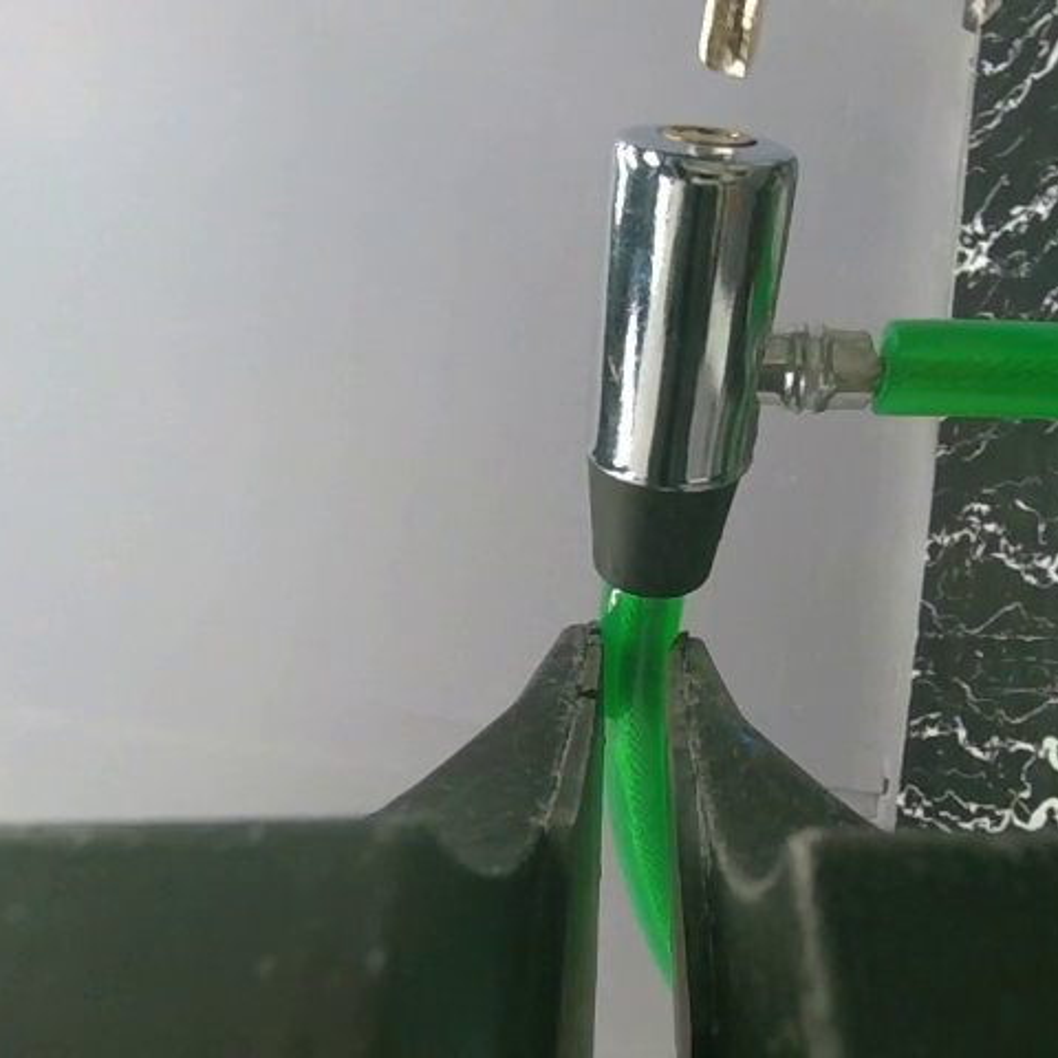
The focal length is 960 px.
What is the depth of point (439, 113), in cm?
75.2
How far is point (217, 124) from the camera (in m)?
0.702
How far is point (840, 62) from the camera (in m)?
0.872
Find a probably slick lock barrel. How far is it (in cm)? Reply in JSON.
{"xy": [702, 177], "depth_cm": 10.0}
